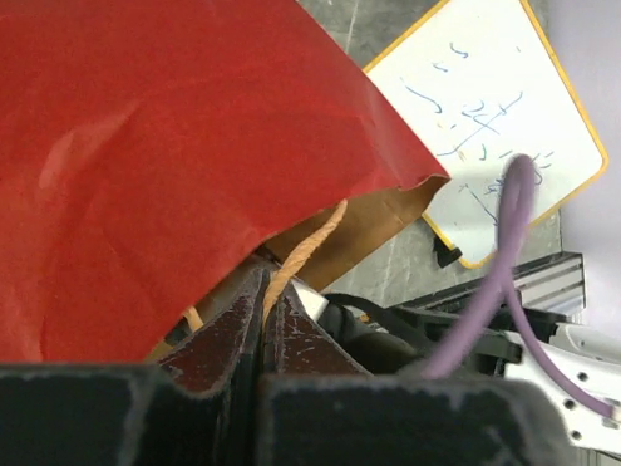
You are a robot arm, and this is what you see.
(1) delta depth the spot at (482, 249) vs the red paper bag at (119, 131)? It may not be in the frame, in which case answer "n/a".
Solution: 40.7 cm.
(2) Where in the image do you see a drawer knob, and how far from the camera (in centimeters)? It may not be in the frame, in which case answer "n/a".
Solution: n/a
(3) Who's closer to the camera, the spot at (438, 290) or the spot at (548, 54)?
Solution: The spot at (548, 54).
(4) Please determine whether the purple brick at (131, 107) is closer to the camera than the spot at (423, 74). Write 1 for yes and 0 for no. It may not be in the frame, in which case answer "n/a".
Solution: n/a
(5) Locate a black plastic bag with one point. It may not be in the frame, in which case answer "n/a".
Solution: n/a
